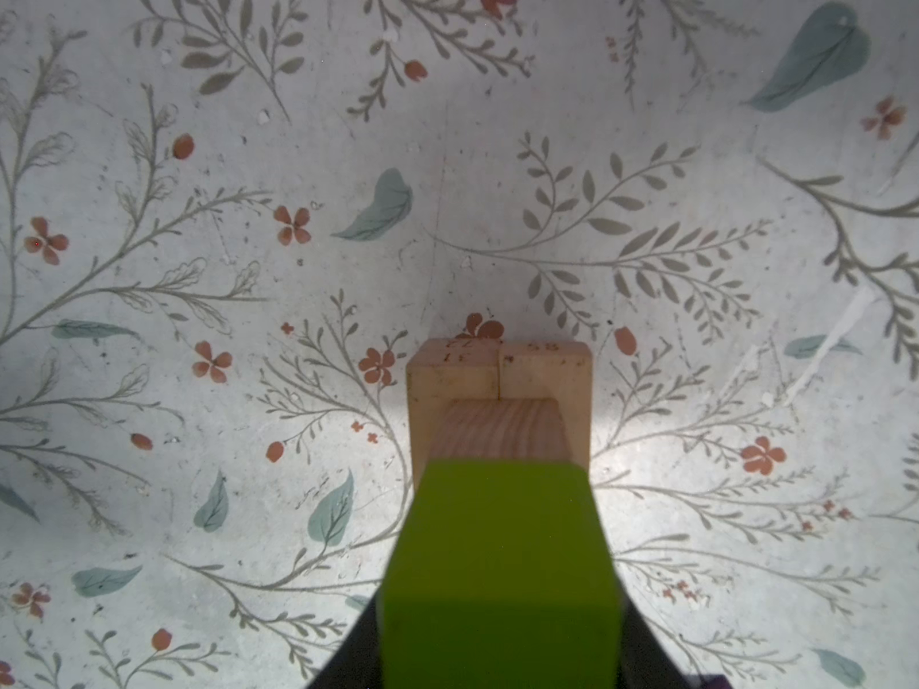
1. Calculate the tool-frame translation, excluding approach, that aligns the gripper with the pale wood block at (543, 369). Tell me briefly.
It's 1.2 cm right and 3.5 cm up.
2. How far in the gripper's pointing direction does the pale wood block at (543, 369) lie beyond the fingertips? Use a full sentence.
The remaining forward travel before the fingers are even with the pale wood block at (543, 369) is 2.4 cm.
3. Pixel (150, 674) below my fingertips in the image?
Yes.
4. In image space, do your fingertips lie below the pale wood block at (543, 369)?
Yes.
